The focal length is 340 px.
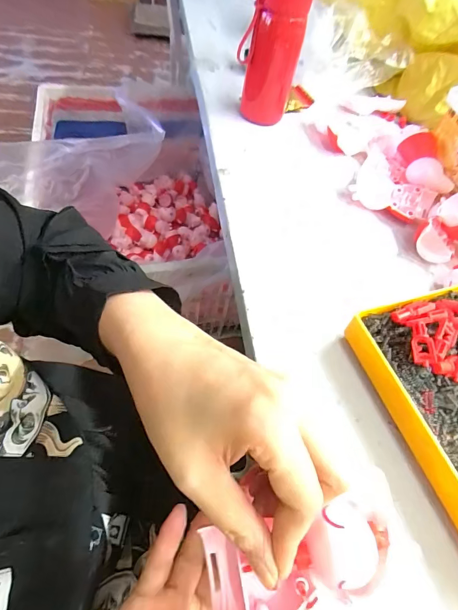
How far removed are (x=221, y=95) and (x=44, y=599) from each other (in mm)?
682

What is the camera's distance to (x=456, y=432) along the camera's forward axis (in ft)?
0.89

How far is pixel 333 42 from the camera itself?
539 millimetres

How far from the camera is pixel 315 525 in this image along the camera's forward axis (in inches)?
6.96

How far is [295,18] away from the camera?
42.4 cm

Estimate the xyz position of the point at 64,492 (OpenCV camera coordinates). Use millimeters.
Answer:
(-131, 149, 278)

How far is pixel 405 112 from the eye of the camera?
606 millimetres

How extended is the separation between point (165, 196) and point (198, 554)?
1.23 m

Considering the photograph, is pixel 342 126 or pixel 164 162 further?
pixel 164 162

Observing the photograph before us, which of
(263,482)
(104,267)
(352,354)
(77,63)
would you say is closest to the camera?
(263,482)

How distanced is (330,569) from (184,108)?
4.862ft

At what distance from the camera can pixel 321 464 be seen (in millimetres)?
159

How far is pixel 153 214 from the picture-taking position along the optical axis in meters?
1.21

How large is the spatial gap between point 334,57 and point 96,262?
1.766 feet

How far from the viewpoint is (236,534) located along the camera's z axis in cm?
15.9

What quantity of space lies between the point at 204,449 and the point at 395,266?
38.6 cm

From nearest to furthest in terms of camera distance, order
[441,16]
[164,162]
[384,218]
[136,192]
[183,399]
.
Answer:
[183,399], [384,218], [441,16], [136,192], [164,162]

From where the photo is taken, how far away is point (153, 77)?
6.977ft

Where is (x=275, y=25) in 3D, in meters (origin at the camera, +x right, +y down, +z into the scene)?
(0.061, -0.368, 0.434)

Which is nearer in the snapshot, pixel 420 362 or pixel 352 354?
pixel 420 362

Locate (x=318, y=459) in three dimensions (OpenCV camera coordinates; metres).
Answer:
(0.042, 0.071, 0.160)

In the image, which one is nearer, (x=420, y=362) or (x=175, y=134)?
(x=420, y=362)

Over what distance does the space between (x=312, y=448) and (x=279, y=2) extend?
1.650ft
